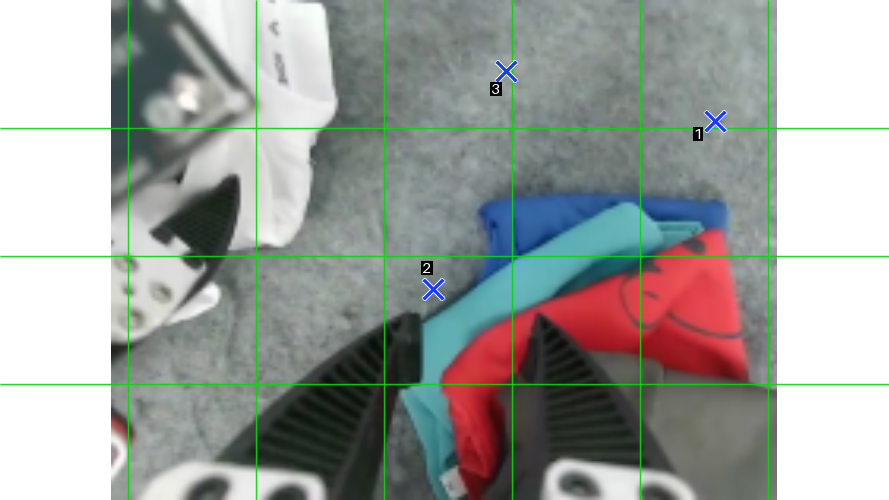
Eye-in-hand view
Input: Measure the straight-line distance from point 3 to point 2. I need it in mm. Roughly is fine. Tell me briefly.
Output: They're about 120 mm apart.
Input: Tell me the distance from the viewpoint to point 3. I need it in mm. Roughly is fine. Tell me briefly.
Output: Approximately 244 mm.
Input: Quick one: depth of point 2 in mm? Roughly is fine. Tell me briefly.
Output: Depth: 252 mm.
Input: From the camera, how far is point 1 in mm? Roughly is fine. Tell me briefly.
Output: 265 mm from the camera.
